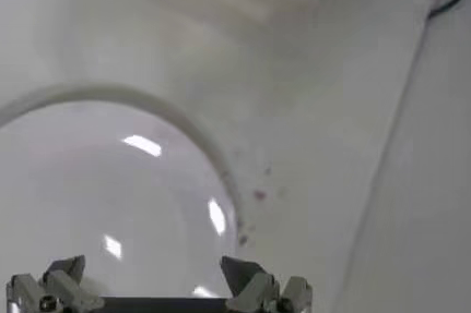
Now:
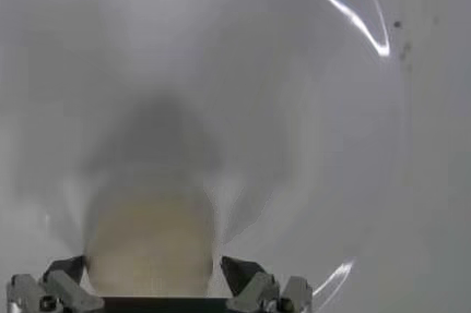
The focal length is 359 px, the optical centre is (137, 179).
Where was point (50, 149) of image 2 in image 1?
[31, 246]
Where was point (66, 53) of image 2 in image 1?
[58, 193]
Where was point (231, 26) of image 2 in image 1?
[160, 202]
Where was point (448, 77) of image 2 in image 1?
[280, 261]
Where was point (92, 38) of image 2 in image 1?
[76, 188]
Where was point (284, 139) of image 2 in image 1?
[174, 274]
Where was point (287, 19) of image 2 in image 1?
[194, 206]
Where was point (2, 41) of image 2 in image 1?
[22, 177]
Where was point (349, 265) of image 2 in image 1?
out of view
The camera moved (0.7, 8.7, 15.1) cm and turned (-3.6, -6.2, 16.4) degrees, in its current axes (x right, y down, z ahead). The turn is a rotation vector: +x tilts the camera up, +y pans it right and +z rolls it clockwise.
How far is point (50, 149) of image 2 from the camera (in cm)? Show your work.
In image 1: (31, 246)
Lens distortion: small
Corrected for the turn = (31, 246) rotated by (3.6, 6.2, -16.4) degrees = (92, 243)
Parallax in y = 243 − 149 = 94 px
Pixels from centre = 243 − 179 = 64 px
Depth = (focal length × move down − pixels from centre × move ahead) ÷ parallax = (359 × 8.7 − 64 × 15.1) ÷ 94 = (3123.3 − 966.4) ÷ 94 = 2156.9 ÷ 94 = 22.9 cm
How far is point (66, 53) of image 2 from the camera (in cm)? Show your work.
In image 1: (58, 193)
Lens distortion: small
Corrected for the turn = (58, 193) rotated by (3.6, 6.2, -16.4) degrees = (101, 187)
Parallax in y = 187 − 53 = 134 px
Pixels from centre = 187 − 179 = 8 px
Depth = (focal length × move down − pixels from centre × move ahead) ÷ parallax = (359 × 8.7 − 8 × 15.1) ÷ 134 = (3123.3 − 120.8) ÷ 134 = 3002.5 ÷ 134 = 22.4 cm
